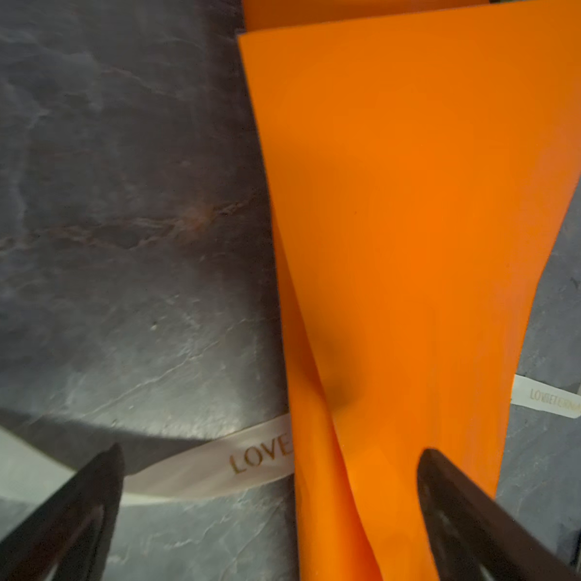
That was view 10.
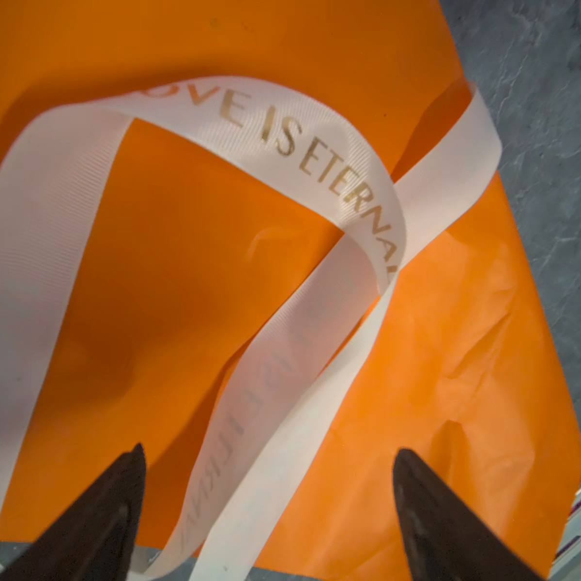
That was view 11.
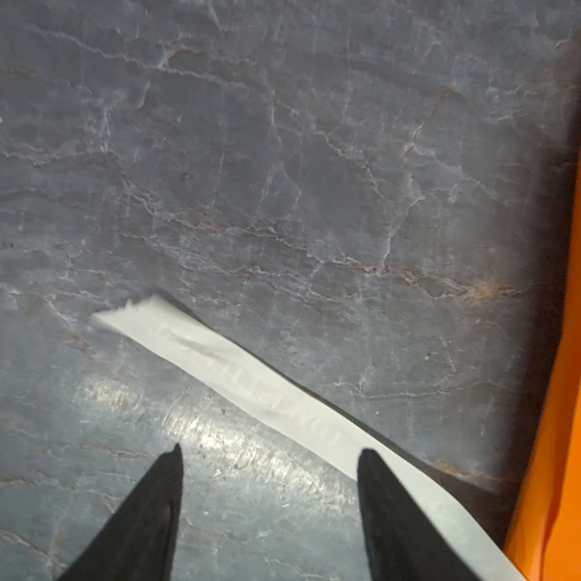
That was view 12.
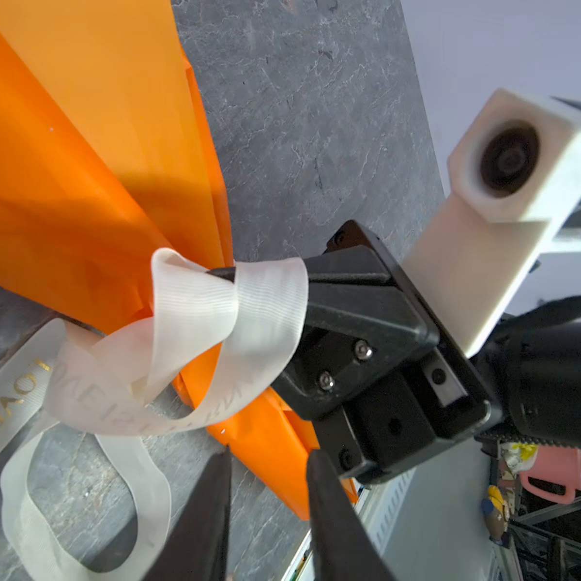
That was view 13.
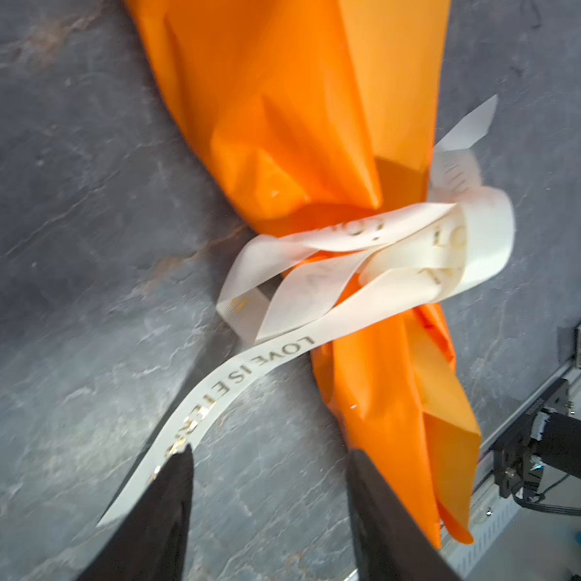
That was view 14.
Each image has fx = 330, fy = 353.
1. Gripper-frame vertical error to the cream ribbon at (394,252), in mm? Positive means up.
+37
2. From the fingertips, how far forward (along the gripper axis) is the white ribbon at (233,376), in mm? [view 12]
71
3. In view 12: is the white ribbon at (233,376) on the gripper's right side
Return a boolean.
false
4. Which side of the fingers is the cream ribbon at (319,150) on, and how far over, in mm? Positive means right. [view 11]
+18
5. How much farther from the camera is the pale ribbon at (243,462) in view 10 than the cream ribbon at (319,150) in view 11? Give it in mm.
72
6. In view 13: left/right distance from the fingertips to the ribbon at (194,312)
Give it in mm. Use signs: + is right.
-19
